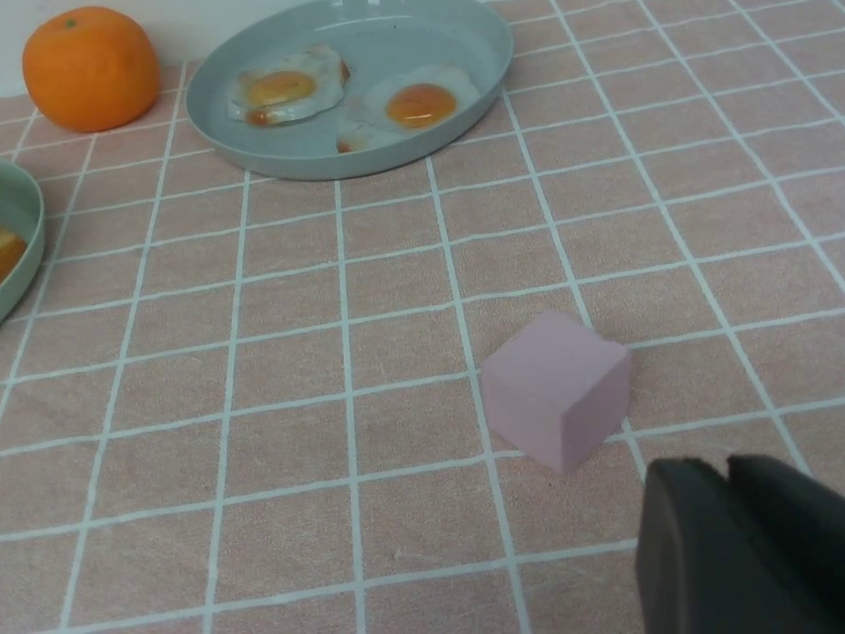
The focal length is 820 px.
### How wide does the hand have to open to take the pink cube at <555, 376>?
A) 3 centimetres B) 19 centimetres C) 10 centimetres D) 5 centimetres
D

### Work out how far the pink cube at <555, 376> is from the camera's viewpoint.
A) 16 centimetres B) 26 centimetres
B

